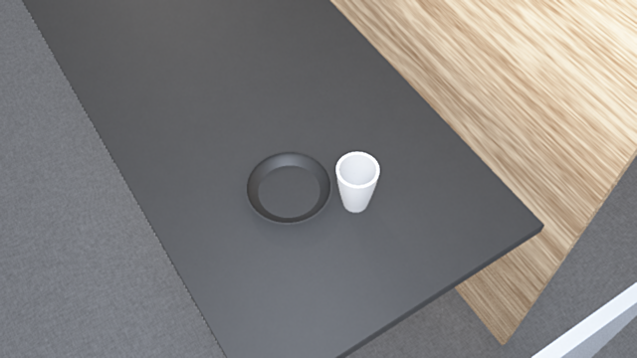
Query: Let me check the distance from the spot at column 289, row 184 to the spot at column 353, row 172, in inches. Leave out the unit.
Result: 5
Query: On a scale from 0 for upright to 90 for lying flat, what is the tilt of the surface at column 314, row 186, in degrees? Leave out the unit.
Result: 89
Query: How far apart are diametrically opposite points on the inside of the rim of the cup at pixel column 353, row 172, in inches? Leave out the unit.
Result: 3
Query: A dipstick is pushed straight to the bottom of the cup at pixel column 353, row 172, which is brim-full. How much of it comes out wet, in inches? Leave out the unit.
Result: 4
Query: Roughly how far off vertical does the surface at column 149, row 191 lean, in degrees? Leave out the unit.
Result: 90
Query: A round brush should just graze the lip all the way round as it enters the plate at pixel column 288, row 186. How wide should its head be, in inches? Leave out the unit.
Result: 6
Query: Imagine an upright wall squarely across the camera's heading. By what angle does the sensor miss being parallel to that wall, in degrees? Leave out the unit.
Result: 57
